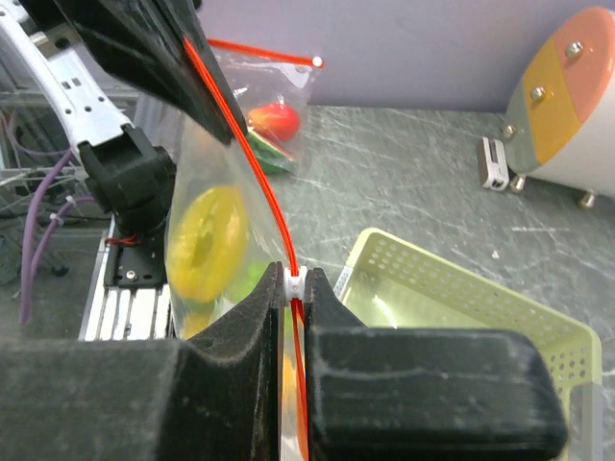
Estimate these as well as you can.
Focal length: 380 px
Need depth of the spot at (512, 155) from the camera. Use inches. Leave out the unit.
24.8
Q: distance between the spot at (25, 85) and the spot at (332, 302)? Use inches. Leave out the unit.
29.8
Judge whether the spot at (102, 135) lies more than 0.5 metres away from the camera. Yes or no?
No.
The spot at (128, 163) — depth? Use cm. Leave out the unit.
39.2
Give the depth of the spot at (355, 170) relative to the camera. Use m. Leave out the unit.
0.620
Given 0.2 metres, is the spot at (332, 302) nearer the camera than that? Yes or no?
Yes.
